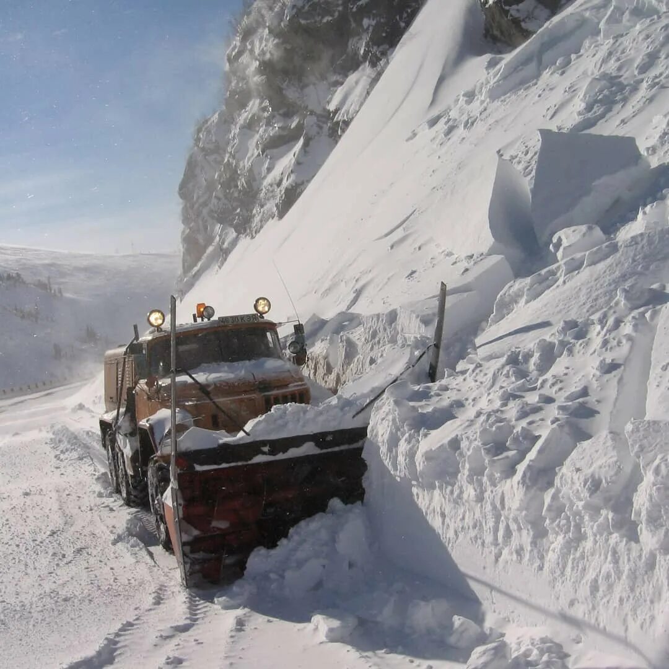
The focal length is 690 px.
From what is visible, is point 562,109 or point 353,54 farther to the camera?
point 353,54

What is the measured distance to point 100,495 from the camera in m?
8.99

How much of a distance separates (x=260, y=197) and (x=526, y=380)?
111 feet

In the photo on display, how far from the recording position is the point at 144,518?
7332mm

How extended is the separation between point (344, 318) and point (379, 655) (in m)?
7.53

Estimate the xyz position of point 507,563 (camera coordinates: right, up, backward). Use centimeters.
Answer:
(100, -132, -400)

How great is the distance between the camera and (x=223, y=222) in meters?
43.8

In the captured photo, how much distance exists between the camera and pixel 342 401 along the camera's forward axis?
6090 millimetres

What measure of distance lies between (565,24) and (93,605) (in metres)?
13.9

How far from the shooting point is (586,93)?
1044 centimetres

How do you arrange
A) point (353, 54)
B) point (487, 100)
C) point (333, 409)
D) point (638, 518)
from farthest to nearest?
point (353, 54)
point (487, 100)
point (333, 409)
point (638, 518)

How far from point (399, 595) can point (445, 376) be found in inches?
88.5

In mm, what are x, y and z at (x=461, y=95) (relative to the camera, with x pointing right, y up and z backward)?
(2916, 5498, -15953)

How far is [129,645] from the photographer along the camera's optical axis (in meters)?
4.17

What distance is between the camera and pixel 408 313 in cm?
903

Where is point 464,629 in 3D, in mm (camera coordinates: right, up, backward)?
(737, -1673, -3936)

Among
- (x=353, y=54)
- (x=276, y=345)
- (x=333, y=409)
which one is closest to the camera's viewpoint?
(x=333, y=409)

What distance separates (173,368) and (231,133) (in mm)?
43777

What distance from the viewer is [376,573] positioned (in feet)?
16.3

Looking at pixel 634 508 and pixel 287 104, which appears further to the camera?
pixel 287 104

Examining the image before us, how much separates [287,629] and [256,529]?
3.89 ft

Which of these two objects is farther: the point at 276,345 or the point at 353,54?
the point at 353,54

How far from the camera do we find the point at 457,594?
440 centimetres
